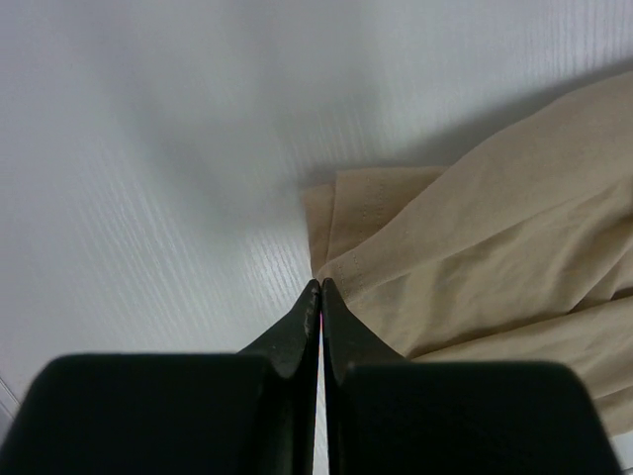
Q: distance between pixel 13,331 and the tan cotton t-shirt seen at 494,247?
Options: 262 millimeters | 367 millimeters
262 millimeters

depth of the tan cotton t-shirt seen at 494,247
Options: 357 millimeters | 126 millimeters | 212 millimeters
212 millimeters

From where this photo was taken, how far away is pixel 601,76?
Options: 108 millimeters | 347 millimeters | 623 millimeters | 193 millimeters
193 millimeters

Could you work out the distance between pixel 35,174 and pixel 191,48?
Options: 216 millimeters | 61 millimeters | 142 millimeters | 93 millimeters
93 millimeters

